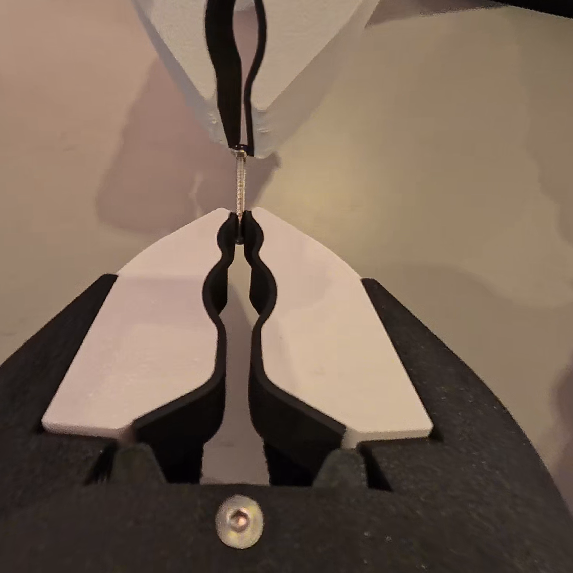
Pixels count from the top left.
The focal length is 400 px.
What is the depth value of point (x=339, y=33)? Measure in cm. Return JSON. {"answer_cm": 7.9}
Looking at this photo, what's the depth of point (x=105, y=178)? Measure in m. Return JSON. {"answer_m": 0.259}
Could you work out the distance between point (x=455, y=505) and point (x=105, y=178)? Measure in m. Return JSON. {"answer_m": 0.268}
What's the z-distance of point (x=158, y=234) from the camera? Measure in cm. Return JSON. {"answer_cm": 26.5}
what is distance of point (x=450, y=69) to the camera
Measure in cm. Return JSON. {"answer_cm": 28.0}
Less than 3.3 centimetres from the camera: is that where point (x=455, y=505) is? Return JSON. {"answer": false}
